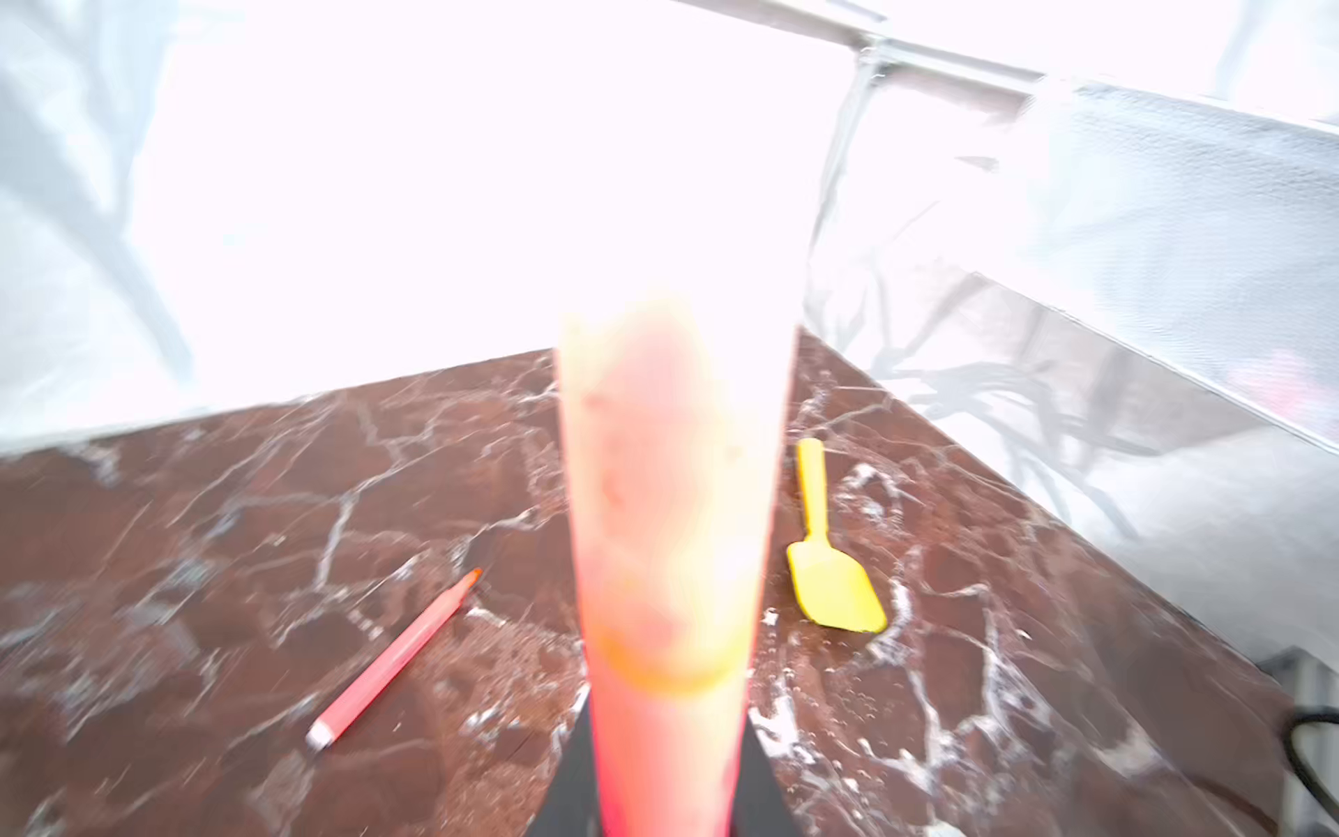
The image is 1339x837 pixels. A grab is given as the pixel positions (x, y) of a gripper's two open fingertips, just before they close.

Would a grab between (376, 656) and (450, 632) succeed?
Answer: No

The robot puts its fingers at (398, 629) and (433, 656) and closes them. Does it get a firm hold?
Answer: Yes

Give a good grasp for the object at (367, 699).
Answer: [[392, 632], [431, 661]]

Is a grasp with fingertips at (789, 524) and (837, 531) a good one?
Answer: Yes

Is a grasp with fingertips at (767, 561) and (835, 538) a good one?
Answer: Yes

